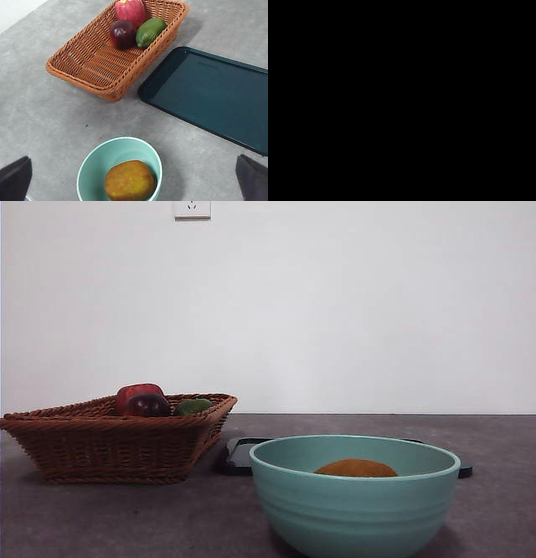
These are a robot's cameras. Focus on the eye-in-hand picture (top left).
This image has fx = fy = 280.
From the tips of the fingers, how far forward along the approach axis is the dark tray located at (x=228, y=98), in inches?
That'd be 13.6 in.

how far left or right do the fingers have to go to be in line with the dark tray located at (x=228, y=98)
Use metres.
0.163 m right.

